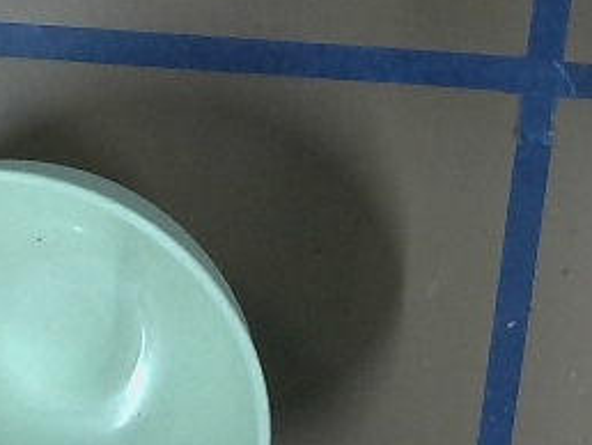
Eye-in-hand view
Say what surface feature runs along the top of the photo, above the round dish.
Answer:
a strip of blue tape
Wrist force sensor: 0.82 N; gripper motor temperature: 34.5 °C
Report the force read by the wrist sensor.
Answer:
0.82 N
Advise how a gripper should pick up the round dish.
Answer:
Pinch it gently by the rim and keep it level while lifting.
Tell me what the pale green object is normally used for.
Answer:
It is normally used for holding or serving food.
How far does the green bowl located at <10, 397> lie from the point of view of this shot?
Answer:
approx. 326 millimetres
